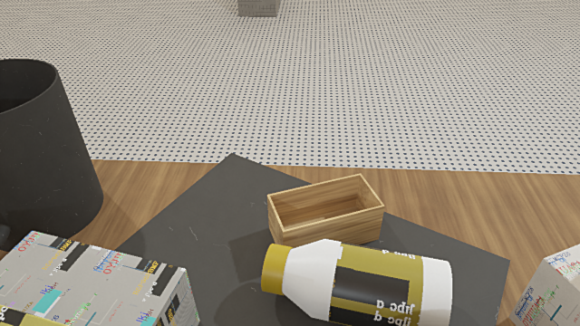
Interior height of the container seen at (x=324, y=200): 3.4 cm
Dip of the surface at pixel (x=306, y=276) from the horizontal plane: 46°
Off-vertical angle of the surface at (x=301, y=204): 0°
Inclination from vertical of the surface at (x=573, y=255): 90°
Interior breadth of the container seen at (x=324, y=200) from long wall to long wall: 3.5 cm
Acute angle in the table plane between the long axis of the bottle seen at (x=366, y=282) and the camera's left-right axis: 14°
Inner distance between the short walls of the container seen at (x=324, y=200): 7.2 cm
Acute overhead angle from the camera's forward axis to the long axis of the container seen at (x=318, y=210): 72°
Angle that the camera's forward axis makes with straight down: 52°
